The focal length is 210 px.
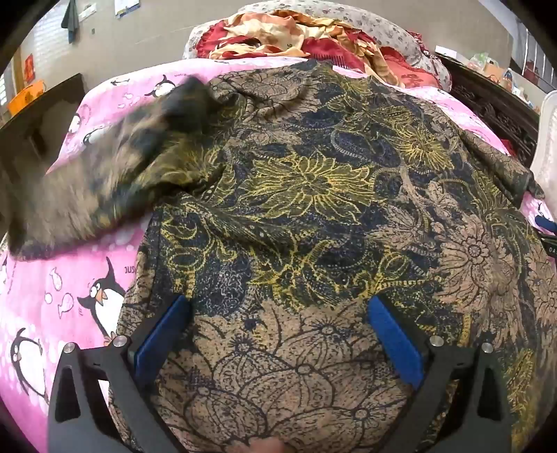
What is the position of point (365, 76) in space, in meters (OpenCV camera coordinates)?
(0.194, -0.351, 0.355)

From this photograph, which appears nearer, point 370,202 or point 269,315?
point 269,315

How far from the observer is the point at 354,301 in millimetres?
103

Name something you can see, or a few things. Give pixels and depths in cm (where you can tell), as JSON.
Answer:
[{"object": "dark floral garment", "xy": [313, 195], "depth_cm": 14.8}, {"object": "dark cabinet", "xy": [35, 122]}, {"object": "pink penguin bedspread", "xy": [52, 296]}]

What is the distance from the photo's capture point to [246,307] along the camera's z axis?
4.02 inches

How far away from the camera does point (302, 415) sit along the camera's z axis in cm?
7.0

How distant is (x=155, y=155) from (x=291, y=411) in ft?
0.596

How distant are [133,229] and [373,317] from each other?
0.536 ft

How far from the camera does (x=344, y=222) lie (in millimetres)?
131

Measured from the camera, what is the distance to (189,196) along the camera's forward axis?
135 mm

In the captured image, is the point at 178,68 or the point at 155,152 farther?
the point at 178,68

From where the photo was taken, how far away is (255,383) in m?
0.080

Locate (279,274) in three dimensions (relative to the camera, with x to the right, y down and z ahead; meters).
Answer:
(0.001, 0.022, 0.112)

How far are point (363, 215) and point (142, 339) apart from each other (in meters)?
0.143

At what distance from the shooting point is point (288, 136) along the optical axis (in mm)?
192

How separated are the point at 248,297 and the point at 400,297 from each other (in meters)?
0.083

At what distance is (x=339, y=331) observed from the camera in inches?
3.69

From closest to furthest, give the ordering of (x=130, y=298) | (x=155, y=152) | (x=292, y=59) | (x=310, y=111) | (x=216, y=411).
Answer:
(x=216, y=411)
(x=130, y=298)
(x=155, y=152)
(x=310, y=111)
(x=292, y=59)
